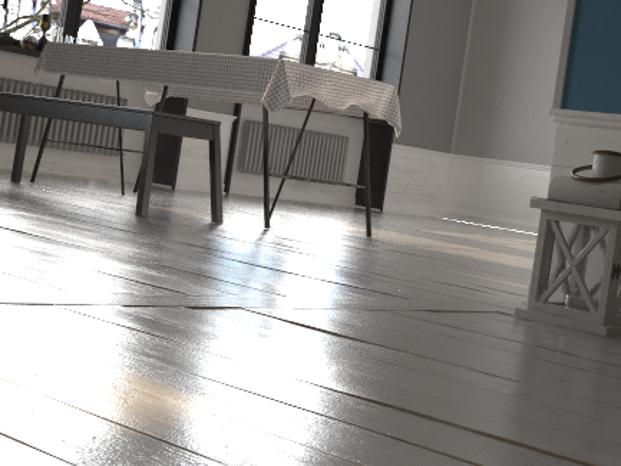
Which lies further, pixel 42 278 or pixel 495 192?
pixel 495 192

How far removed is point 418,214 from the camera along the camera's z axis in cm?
1134

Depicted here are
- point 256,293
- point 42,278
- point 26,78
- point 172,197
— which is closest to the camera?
point 42,278

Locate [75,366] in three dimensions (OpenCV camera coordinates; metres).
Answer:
(-0.33, 0.19, 1.85)

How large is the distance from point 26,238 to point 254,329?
1.44 meters

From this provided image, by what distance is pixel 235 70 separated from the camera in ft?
19.8

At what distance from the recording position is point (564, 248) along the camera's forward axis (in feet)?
10.9

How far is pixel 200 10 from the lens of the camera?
30.4ft

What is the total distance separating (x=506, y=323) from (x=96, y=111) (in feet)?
10.1

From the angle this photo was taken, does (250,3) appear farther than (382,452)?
Yes

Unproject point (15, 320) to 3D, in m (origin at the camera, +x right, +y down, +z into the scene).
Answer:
(-0.49, 0.14, 2.19)

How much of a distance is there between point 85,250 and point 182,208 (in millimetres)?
3072

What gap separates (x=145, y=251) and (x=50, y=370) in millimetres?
2082

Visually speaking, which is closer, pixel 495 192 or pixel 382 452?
pixel 382 452

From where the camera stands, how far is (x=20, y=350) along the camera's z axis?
1.91 m

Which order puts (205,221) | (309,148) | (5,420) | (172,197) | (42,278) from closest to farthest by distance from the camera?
1. (5,420)
2. (42,278)
3. (205,221)
4. (172,197)
5. (309,148)

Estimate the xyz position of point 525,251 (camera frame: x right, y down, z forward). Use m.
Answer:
(1.24, 0.11, 7.26)

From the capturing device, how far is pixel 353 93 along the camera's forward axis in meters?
6.19

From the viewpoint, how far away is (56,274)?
2930mm

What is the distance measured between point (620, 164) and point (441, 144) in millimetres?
8188

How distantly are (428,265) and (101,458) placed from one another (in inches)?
143

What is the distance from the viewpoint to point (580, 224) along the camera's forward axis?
3.31 metres

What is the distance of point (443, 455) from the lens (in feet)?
5.15
